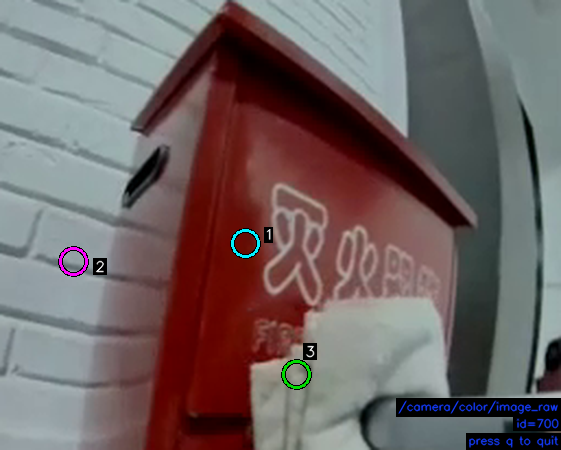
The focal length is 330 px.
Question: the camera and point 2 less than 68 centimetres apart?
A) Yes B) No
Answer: A

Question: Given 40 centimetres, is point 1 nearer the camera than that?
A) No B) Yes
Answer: B

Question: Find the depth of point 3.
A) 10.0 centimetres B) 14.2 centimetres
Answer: B

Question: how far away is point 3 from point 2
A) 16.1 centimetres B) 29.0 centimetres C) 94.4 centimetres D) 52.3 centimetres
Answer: B

